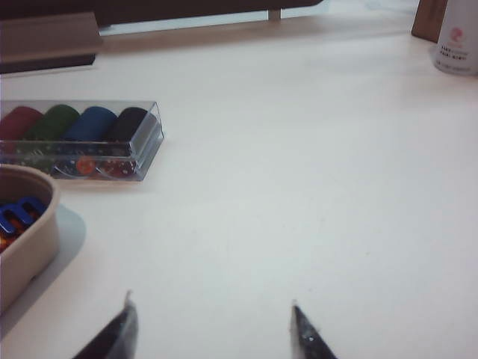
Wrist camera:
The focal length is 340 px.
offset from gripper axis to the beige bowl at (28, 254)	Left by 129 mm; down by 72 mm.
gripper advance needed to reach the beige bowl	94 mm.
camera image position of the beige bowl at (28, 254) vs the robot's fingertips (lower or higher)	Higher.
